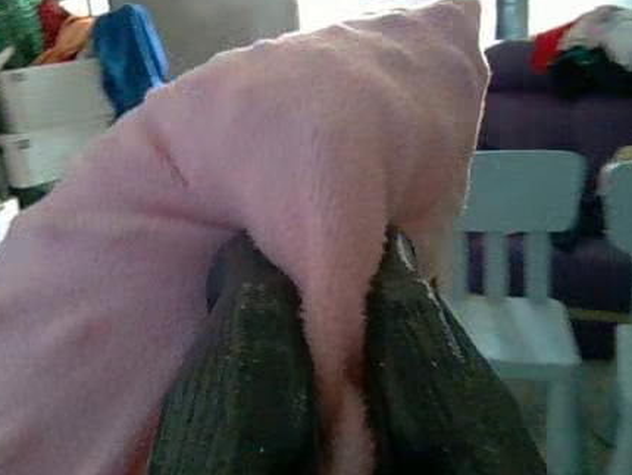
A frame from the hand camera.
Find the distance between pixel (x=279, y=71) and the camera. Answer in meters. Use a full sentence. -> The photo places pixel (x=279, y=71) at a depth of 0.098 m.
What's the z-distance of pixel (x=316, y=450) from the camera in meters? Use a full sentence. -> The estimated depth of pixel (x=316, y=450) from the camera is 0.064 m.
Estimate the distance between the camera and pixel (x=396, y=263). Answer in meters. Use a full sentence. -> The camera sees pixel (x=396, y=263) at a depth of 0.076 m.
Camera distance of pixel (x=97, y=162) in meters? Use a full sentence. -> The camera is separated from pixel (x=97, y=162) by 0.120 m.
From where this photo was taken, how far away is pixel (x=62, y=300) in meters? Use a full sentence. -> Pixel (x=62, y=300) sits 0.104 m from the camera.
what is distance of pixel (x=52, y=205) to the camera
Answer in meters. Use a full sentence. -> Pixel (x=52, y=205) lies at roughly 0.122 m from the camera.
